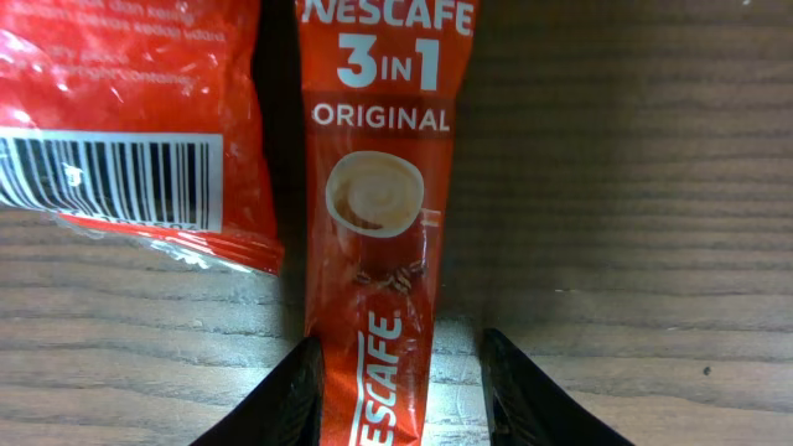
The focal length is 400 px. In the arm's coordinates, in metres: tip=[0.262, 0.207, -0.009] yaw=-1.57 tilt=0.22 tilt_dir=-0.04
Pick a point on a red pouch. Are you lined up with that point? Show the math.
Red pouch: at (130, 118)
Spot straight below the gripper: (392, 368)
Gap right in the image ~ -0.037 m
Gap up in the image ~ 0.056 m
Image right, in the arm's axes = (cos(yaw), sin(yaw)) = (cos(-1.57), sin(-1.57)) = (0.001, -1.000)
Image up, in the arm's axes = (-sin(yaw), cos(yaw)) = (1.000, 0.001)
Move = gap right * image right + gap up * image up = -0.037 * (0.001, -1.000) + 0.056 * (1.000, 0.001) = (0.056, 0.037) m
Target = tip + move = (0.262, 0.207) + (0.056, 0.037) = (0.318, 0.244) m
Length of the move = sqrt(0.056**2 + 0.037**2) = 0.067 m
Lined up (within 0.02 m)? 0.067 >= 0.02, so no
